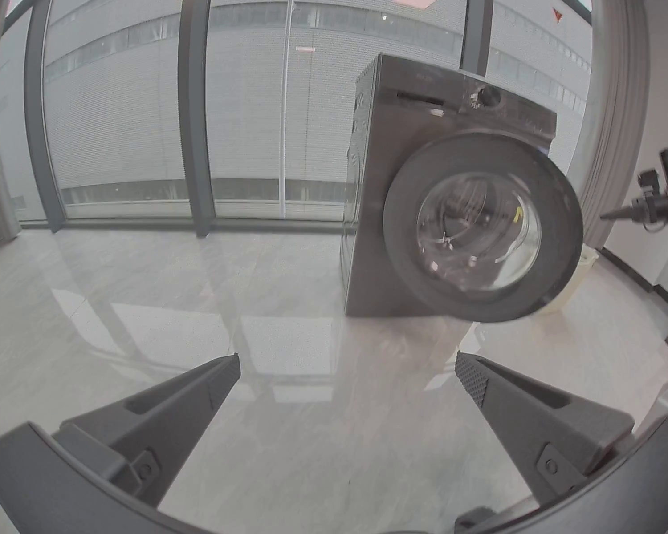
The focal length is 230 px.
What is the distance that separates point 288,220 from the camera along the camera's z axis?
1.42 metres

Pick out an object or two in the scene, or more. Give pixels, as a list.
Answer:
- tall windows (139, 77)

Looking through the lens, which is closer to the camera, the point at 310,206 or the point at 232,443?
the point at 232,443

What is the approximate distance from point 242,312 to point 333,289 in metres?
0.39

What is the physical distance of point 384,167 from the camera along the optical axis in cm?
52.8

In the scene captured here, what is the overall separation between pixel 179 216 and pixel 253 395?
1.29 metres

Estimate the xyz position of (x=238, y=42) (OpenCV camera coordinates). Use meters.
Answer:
(-0.502, -1.106, 0.788)

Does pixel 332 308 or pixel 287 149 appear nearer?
pixel 332 308

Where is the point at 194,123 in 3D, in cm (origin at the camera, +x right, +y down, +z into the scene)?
(-71.5, -70.6, 92.6)

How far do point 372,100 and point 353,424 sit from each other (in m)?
0.81

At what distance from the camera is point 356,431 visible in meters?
0.54

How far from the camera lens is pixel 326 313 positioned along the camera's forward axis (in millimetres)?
887

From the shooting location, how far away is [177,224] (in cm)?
131.1

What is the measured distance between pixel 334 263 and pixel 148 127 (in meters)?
1.34

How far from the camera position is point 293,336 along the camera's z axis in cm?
78.5

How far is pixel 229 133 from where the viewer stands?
3.542 ft

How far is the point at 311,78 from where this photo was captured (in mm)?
943
